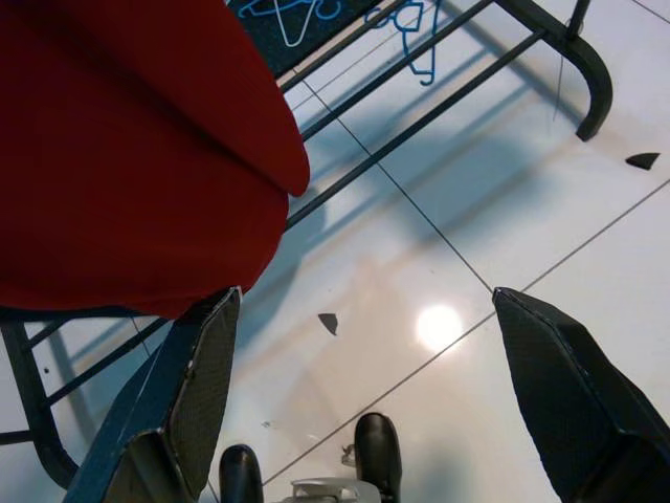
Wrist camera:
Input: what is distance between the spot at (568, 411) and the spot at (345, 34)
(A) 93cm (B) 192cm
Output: (A)
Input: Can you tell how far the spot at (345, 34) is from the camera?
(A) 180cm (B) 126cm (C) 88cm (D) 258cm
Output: (C)
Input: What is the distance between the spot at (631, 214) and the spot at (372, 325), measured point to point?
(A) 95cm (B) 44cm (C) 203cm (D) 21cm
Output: (B)
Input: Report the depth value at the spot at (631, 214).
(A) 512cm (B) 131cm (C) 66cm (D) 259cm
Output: (C)
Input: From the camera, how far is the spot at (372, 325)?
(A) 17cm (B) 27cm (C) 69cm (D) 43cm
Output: (C)
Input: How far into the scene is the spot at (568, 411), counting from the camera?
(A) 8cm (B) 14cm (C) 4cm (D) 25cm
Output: (A)
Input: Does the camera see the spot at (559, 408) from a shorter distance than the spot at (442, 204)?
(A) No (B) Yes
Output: (B)
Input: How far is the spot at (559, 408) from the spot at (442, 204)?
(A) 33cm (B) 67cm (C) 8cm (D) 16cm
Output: (B)
